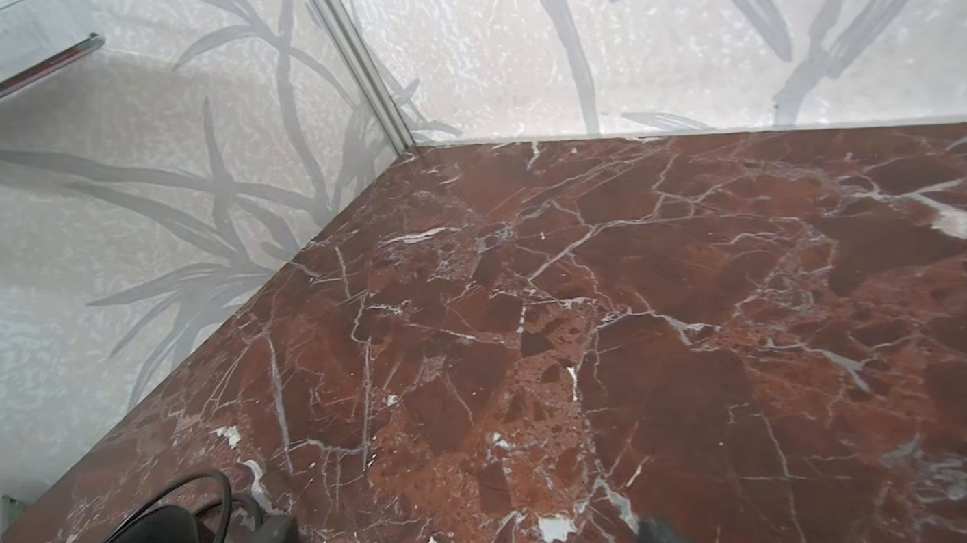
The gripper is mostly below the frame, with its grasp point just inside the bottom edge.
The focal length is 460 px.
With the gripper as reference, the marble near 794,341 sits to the right.
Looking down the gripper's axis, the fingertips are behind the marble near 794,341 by 16 centimetres.
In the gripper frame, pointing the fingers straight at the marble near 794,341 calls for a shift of 20 centimetres to the right and 7 centimetres down.
